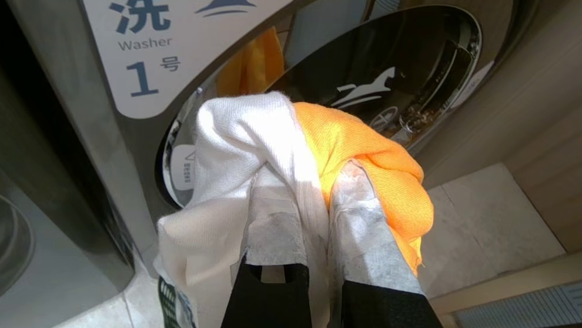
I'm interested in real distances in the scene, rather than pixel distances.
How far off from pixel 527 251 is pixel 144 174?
1210mm

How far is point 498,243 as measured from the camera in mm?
1181

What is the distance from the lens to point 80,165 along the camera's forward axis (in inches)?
17.27

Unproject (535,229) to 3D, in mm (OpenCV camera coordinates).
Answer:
(792, 214, 1229)

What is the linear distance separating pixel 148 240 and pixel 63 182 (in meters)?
0.207

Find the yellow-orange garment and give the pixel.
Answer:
[364, 147]

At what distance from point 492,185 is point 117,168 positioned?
4.065ft

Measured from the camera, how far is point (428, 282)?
1.077m

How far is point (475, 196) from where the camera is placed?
1253mm

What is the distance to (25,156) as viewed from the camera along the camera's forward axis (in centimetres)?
36.1

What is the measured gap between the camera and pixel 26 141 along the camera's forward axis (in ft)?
1.145

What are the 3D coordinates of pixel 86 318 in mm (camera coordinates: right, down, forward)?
(-491, 370, 872)

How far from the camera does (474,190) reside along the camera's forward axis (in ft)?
4.150

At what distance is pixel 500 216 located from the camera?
1.230 meters

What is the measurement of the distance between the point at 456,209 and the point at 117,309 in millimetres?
1025
